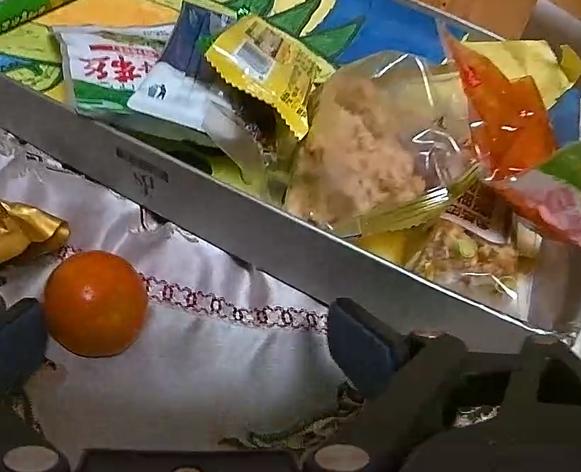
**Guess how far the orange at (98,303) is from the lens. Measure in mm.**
149 millimeters.

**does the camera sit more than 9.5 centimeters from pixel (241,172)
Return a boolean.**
True

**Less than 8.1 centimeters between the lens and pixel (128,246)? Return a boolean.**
False

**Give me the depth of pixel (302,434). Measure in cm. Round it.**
16 centimeters.

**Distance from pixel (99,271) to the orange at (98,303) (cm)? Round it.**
1 centimeter.

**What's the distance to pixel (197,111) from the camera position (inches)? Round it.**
8 inches.

